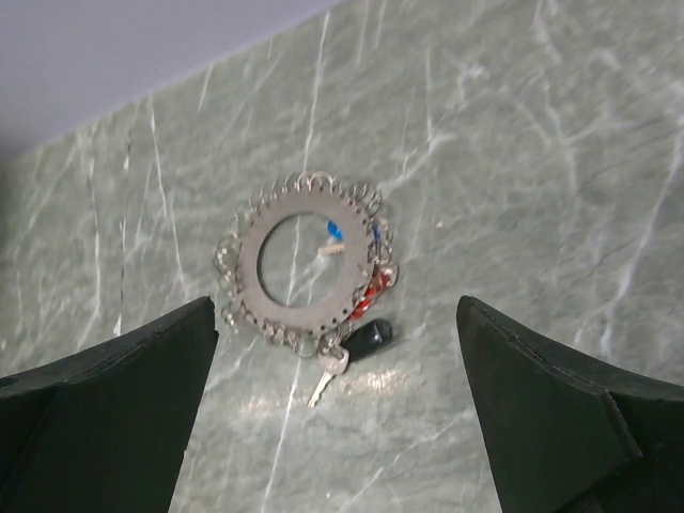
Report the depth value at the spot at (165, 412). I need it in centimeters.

Depth: 10.9 centimetres.

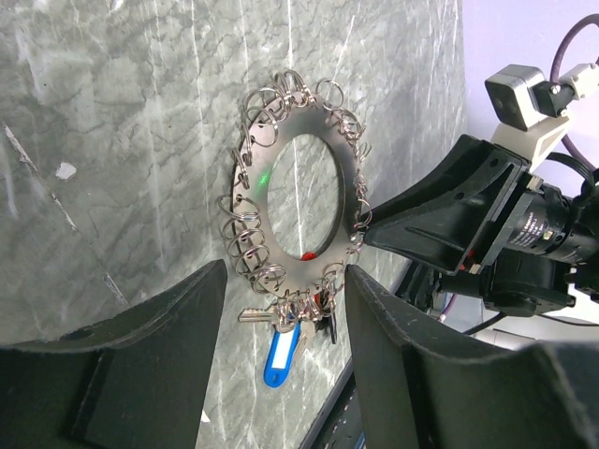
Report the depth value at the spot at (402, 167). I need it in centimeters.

Depth: 39.8 centimetres.

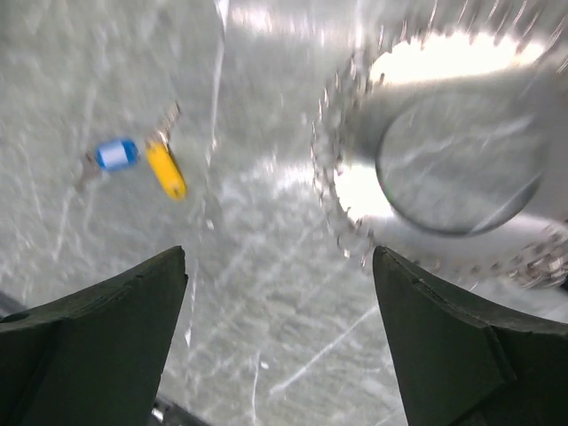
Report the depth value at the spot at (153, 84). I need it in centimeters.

Depth: 26.6 centimetres.

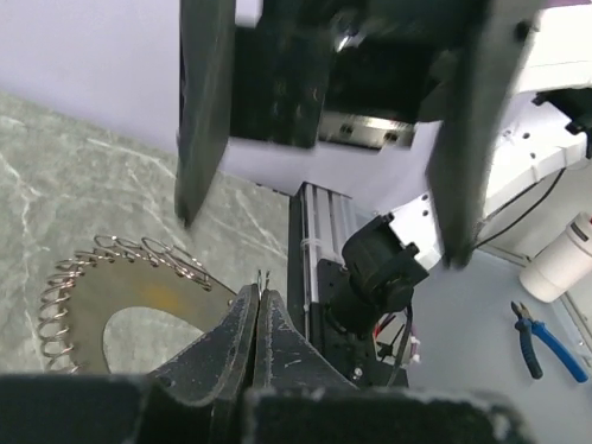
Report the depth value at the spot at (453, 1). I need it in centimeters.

Depth: 17.3 centimetres.

